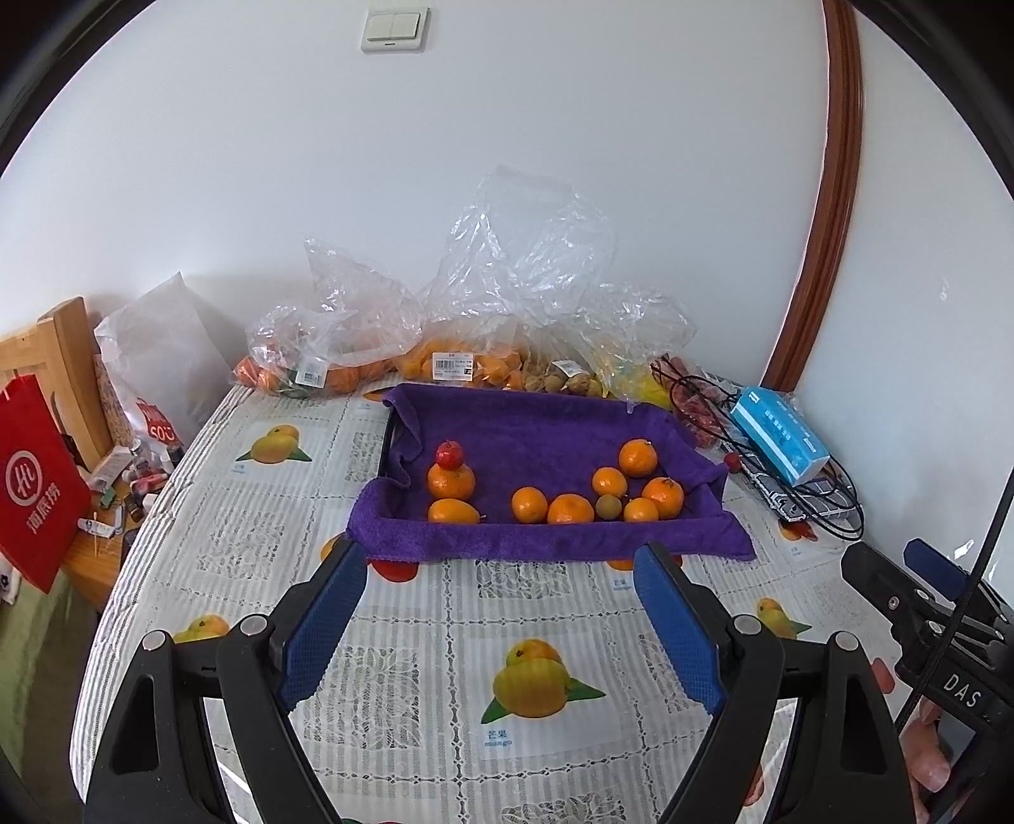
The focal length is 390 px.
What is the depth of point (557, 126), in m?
0.415
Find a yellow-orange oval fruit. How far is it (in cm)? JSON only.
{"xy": [454, 511], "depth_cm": 30.8}
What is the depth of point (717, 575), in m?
0.322
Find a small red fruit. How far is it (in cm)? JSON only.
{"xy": [449, 454], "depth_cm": 33.0}
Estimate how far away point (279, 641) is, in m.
0.064
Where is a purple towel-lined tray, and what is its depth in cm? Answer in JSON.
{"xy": [539, 539], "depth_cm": 30.0}
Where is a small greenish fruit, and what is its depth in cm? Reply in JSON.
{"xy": [609, 506], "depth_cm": 35.1}
